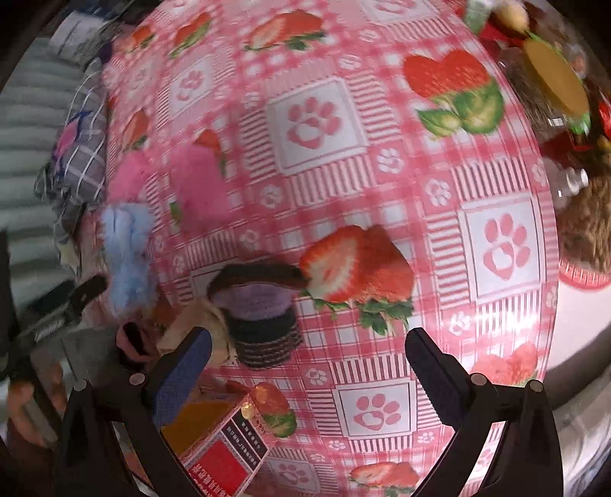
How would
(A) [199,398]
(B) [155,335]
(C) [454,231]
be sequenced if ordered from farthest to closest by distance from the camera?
(B) [155,335]
(A) [199,398]
(C) [454,231]

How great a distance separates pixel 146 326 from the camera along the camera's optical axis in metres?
0.26

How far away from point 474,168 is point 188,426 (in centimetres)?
32.8

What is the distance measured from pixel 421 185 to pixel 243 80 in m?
0.19

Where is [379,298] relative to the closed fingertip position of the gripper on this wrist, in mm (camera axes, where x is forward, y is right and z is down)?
(35, 51, -9)

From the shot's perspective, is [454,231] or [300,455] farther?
[300,455]

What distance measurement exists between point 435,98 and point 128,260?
33.4 cm

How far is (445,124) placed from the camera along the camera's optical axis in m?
0.13

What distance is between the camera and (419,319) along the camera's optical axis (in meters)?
0.16

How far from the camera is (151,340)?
259mm

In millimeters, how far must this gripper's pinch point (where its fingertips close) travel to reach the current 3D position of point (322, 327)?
54

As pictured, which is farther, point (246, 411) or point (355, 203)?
point (246, 411)

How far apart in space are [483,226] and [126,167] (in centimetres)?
36.5

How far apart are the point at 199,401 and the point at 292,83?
1.105 feet

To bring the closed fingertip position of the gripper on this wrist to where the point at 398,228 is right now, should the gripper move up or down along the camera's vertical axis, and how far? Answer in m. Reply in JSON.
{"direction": "up", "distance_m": 0.059}

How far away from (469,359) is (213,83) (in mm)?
357

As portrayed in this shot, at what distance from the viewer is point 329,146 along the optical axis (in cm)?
16.0

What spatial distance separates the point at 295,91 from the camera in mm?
161

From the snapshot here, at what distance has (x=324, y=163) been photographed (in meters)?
0.16

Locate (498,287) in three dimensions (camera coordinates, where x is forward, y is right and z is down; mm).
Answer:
(133, 142, 20)

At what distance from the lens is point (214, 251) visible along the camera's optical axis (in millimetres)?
203

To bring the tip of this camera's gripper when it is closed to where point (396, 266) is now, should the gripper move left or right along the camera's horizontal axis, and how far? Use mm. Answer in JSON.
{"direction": "right", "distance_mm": 61}

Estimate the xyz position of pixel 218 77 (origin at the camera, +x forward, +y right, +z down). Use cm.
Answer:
(18.0, -9.5, -19.5)

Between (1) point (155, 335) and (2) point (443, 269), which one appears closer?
(2) point (443, 269)

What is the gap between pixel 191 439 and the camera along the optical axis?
0.14m

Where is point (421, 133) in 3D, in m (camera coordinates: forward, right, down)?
(0.138, 0.082, -0.092)

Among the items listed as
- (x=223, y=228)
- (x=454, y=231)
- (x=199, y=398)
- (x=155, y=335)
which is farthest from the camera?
(x=155, y=335)
